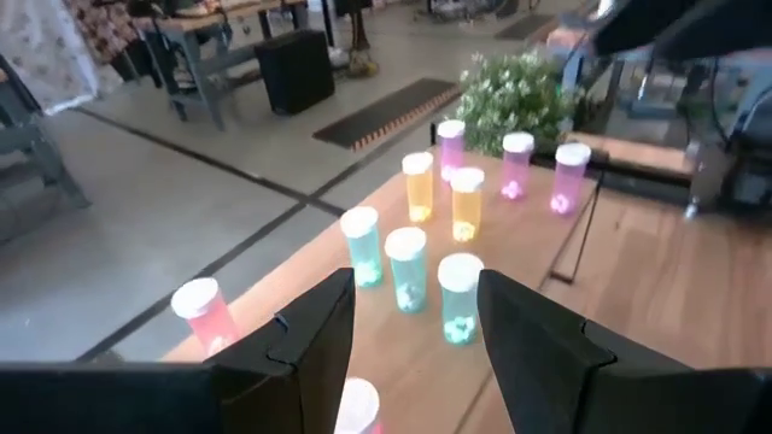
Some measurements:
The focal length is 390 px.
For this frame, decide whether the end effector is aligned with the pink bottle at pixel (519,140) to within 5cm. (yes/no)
no
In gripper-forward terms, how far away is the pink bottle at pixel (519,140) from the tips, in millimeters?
268mm ahead.
